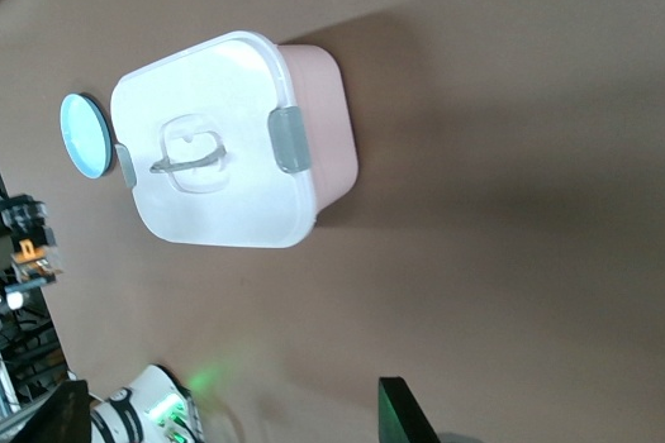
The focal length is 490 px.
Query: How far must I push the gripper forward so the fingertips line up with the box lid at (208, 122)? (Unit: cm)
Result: 41.6 centimeters.
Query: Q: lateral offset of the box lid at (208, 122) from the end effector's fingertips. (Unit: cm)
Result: Left 5.2 centimeters.
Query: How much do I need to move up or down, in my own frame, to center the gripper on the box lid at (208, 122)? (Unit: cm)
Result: Up 11.3 centimeters.
